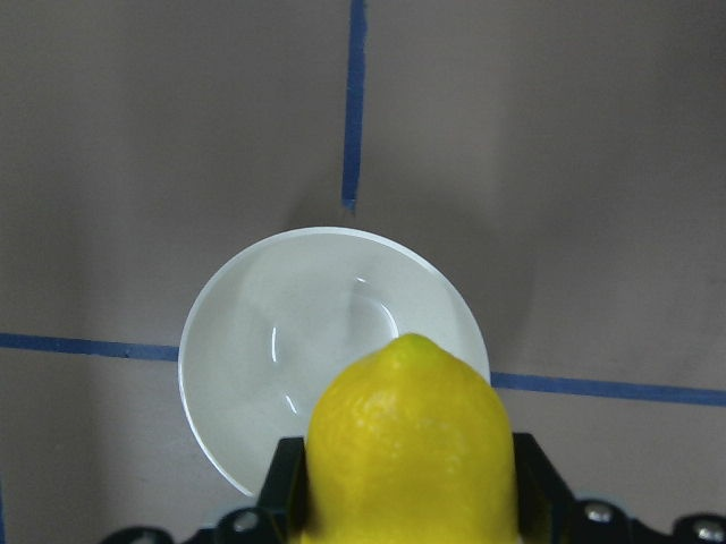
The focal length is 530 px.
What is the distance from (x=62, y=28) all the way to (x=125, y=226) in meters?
0.119

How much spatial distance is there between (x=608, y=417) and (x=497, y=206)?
0.469 ft

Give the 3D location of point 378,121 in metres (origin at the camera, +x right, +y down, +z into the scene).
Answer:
(0.007, -0.085, 0.297)

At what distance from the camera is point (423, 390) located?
0.438ft

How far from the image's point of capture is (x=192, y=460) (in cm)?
34.8

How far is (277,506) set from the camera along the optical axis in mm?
118

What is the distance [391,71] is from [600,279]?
0.544 ft

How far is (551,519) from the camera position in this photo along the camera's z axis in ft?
0.382

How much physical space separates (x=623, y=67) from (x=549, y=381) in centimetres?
17.9

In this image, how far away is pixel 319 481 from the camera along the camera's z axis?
0.136 meters

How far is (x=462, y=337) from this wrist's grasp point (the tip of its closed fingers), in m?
0.109

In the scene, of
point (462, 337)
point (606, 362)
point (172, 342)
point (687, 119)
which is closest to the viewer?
point (462, 337)

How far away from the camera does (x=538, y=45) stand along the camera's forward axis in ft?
0.924

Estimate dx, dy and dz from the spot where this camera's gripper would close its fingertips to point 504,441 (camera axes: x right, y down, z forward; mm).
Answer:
(25, -13, -22)

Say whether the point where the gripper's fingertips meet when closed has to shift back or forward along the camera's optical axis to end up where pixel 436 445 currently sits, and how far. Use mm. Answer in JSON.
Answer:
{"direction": "back", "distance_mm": 33}

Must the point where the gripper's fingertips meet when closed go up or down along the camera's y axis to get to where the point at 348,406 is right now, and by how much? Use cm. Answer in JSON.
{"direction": "up", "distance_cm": 2.3}

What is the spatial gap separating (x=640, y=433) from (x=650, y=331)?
63 mm

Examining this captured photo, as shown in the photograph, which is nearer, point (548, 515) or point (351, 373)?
point (548, 515)

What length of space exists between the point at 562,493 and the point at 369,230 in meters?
0.208

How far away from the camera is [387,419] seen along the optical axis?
130 millimetres

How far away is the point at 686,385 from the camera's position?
1.003 feet

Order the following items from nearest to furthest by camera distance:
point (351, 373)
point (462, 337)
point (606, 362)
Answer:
1. point (351, 373)
2. point (462, 337)
3. point (606, 362)

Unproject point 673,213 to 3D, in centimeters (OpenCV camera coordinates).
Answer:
(17.0, -3.2, 29.0)

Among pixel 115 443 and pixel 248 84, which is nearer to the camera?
pixel 248 84

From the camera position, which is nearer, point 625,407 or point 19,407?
point 625,407

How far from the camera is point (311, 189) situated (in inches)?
12.13

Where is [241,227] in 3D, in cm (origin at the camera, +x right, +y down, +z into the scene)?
(-7.5, -2.7, 31.7)
